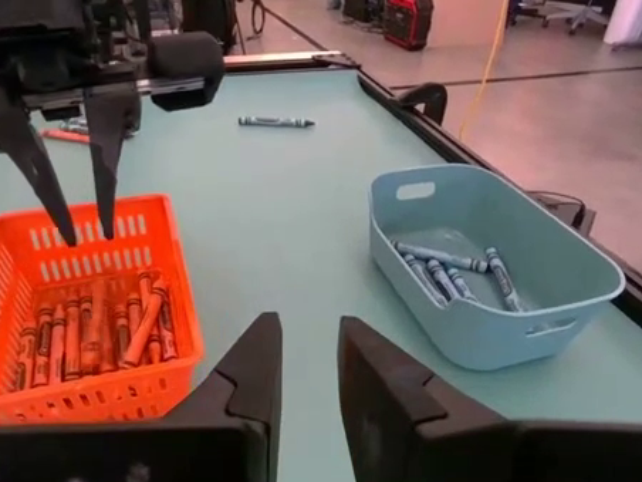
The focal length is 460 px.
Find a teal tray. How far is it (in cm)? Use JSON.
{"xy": [450, 208], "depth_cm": 36.3}
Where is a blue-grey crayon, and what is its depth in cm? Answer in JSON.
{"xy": [469, 263], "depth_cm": 33.7}
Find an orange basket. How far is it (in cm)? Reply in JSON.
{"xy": [27, 265], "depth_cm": 30.5}
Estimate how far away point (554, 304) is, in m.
0.295
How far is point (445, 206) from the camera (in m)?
0.364
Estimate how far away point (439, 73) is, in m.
3.266
